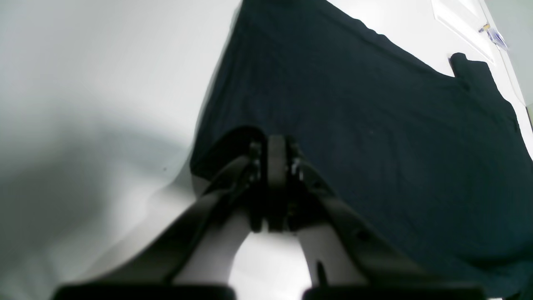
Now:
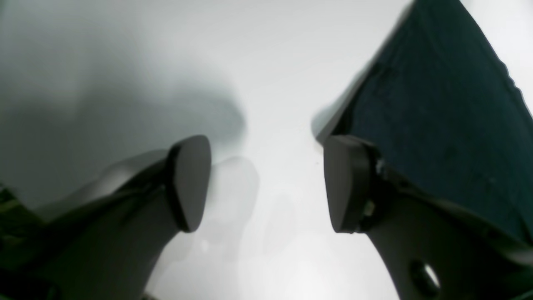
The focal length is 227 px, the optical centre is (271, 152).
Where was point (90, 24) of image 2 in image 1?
out of view
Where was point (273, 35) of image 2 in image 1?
[96, 60]
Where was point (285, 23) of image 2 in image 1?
[108, 45]
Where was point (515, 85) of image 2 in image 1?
[372, 29]
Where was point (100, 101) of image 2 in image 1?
out of view
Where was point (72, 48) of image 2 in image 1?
out of view
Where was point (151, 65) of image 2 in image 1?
out of view
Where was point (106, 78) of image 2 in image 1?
out of view
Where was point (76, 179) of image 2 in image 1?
out of view
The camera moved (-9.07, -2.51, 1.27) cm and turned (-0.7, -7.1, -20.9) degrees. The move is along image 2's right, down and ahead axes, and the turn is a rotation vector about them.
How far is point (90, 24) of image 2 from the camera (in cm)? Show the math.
Same point in image 1: out of view, so can't triangulate
Depth by eye ≈ 15.2 cm
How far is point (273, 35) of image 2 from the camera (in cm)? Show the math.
Same point in image 1: (96, 60)
Lens distortion: small
Corrected for the turn = (96, 60) rotated by (0.7, 7.1, 20.9) degrees = (176, 16)
Shift in x = 176 − 273 = -97 px
Pixels from centre = 176 − 271 = -95 px
Depth = (focal length × move right − pixels from centre × move ahead) ÷ shift = (227 × (-9.07) − (-95) × 1.27) ÷ (-97) = (-2058.89 − (-120.65)) ÷ (-97) = -1938.24 ÷ (-97) = 20.0 cm
